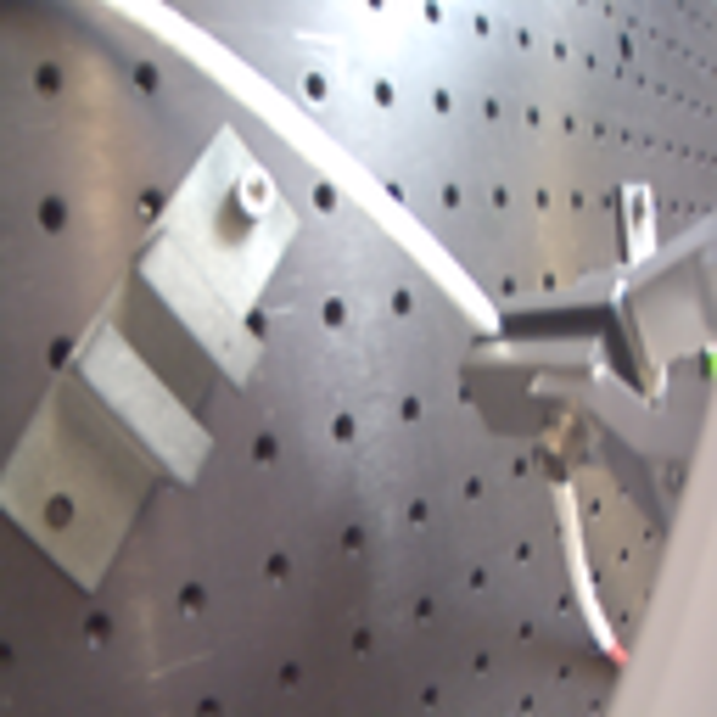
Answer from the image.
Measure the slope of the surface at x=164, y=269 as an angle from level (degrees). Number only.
3
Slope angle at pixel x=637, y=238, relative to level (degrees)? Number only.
3
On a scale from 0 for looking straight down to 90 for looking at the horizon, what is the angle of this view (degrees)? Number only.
34
